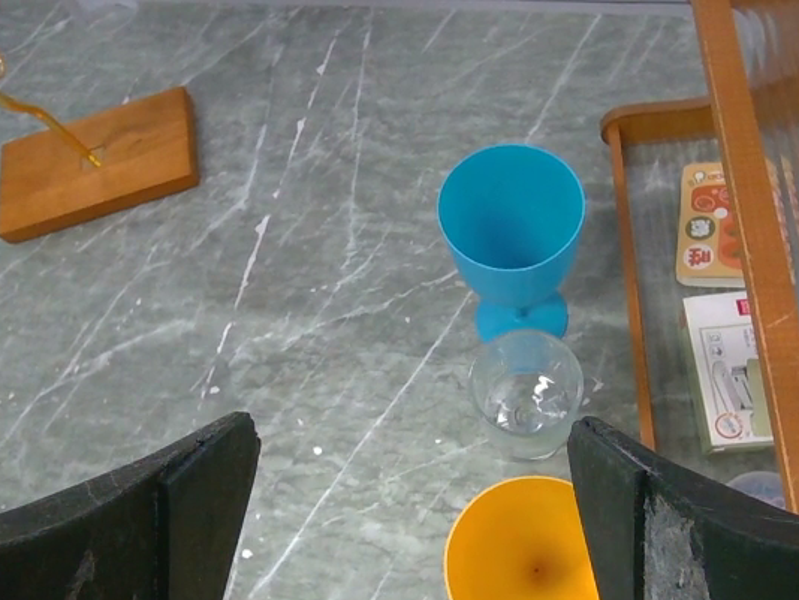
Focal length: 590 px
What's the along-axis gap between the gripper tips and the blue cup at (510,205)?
approximately 0.237m

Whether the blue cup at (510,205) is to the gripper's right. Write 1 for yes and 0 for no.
1

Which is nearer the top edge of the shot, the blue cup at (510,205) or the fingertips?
the blue cup at (510,205)

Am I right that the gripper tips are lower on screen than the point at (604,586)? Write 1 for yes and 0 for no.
0

